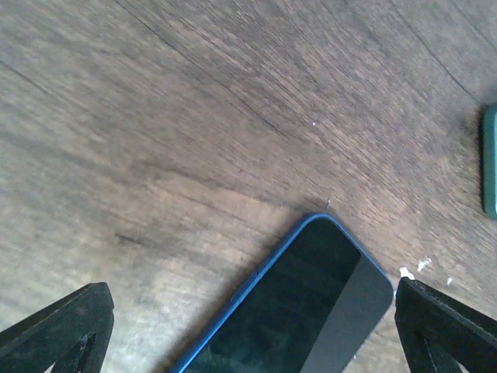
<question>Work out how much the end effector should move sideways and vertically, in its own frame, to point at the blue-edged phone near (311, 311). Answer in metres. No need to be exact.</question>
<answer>Go 0.03 m right and 0.04 m down.</answer>
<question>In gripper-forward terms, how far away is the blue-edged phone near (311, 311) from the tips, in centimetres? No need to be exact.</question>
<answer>Approx. 3 cm.</answer>
